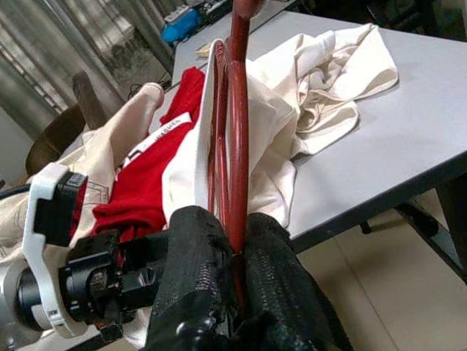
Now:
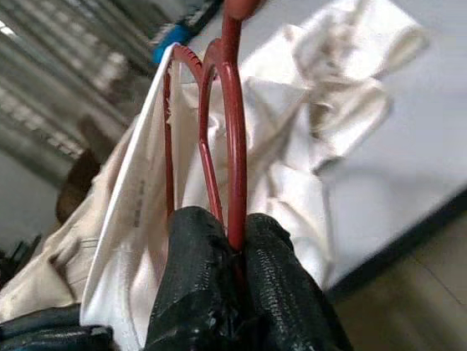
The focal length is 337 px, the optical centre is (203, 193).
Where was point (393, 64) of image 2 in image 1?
[370, 94]
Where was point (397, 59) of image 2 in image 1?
[374, 90]
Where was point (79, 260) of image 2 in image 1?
hidden
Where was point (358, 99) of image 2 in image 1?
[336, 113]
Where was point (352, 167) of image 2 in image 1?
[320, 163]
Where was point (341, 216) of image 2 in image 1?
[302, 197]
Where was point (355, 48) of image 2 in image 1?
[347, 73]
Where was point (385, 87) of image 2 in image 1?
[358, 109]
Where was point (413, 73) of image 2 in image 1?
[382, 103]
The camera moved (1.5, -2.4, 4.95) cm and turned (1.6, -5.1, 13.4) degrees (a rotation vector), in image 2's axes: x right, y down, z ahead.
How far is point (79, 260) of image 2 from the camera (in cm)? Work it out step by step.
In image 1: hidden, so can't triangulate
Depth by eye ~ 37.8 cm
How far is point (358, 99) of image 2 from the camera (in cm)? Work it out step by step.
In image 1: (336, 113)
Lens distortion: small
With the camera's turn undone = (336, 113) rotated by (-1.6, 5.1, -13.4) degrees = (348, 87)
Disparity in y = 87 - 99 = -12 px
Pixels from centre = 87 - 193 = -106 px
Depth = (focal length * move down - pixels from centre * move ahead) / disparity = (337 * (-2.4) - (-106) * 4.95) / (-12) = (-808.8 - (-524.7)) / (-12) = -284.1 / (-12) = 23.7 cm
